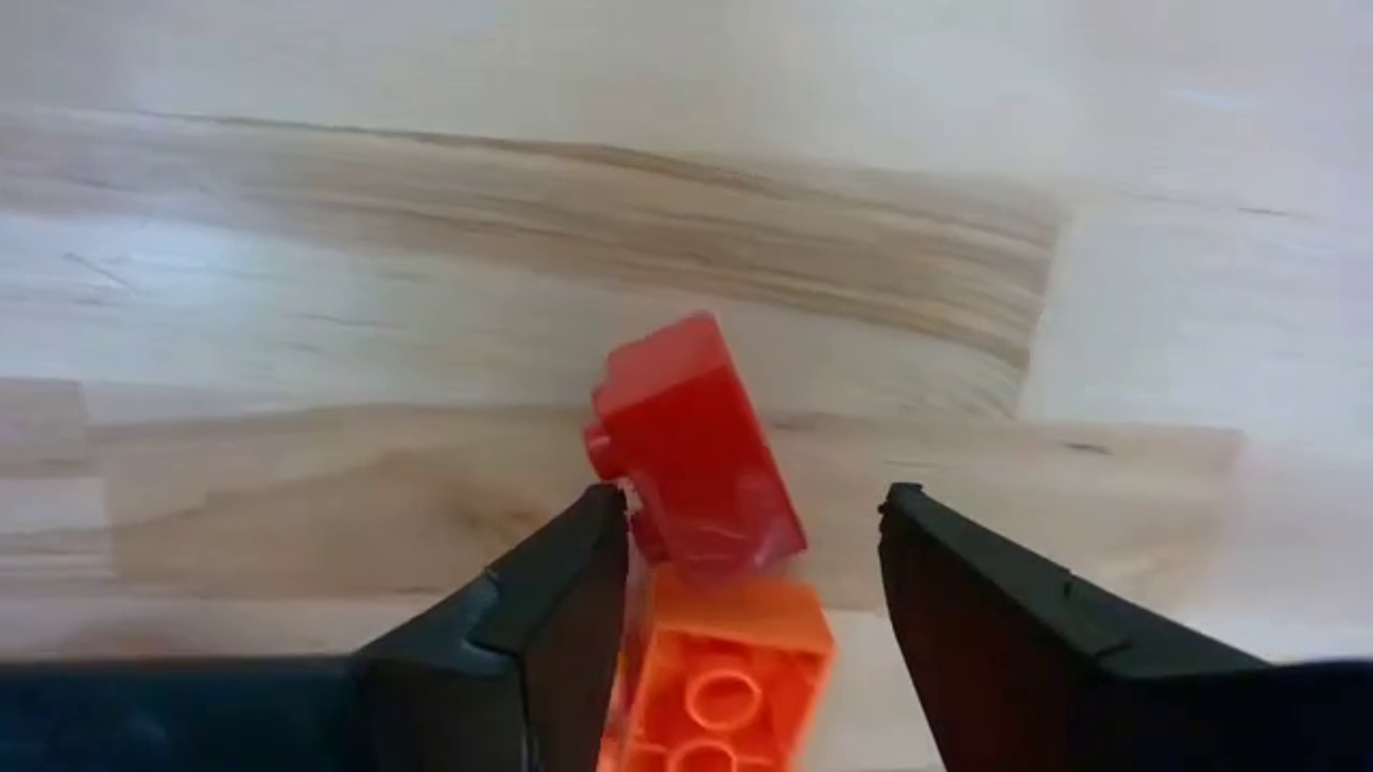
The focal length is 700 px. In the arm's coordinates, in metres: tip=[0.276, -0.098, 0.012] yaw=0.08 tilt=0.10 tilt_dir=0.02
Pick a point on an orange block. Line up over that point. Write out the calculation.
Orange block: pixel (726, 670)
Spot straight below the gripper: (756, 513)
Error right in the image: about -0.004 m
Error up in the image: about -0.029 m
Image right, in the arm's axes = (cos(yaw), sin(yaw)) = (cos(0.08), sin(0.08)) = (0.997, 0.080)
Image up, in the arm's axes = (-sin(yaw), cos(yaw)) = (-0.080, 0.997)
Move = error right * image right + error up * image up = -0.004 * (0.997, 0.080) + (-0.029) * (-0.080, 0.997) = (-0.002, -0.029) m
New position = tip + move = (0.276, -0.098) + (-0.002, -0.029) = (0.274, -0.127) m
Length of the move = sqrt((-0.002)^2 + (-0.029)^2) = 0.029 m
Lined up to begin with (within 0.02 m)? 0.029 >= 0.02, so no
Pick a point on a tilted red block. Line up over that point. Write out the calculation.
Tilted red block: pixel (691, 464)
Spot straight below the gripper: (756, 513)
Error right in the image: about -0.010 m
Error up in the image: about 0.009 m
Image right, in the arm's axes = (cos(yaw), sin(yaw)) = (cos(0.08), sin(0.08)) = (0.997, 0.080)
Image up, in the arm's axes = (-sin(yaw), cos(yaw)) = (-0.080, 0.997)
Move = error right * image right + error up * image up = -0.010 * (0.997, 0.080) + 0.009 * (-0.080, 0.997) = (-0.011, 0.008) m
New position = tip + move = (0.276, -0.098) + (-0.011, 0.008) = (0.265, -0.090) m
Length of the move = sqrt((-0.011)^2 + 0.008^2) = 0.014 m
Lined up to begin with (within 0.02 m)? 0.014 < 0.02, so yes
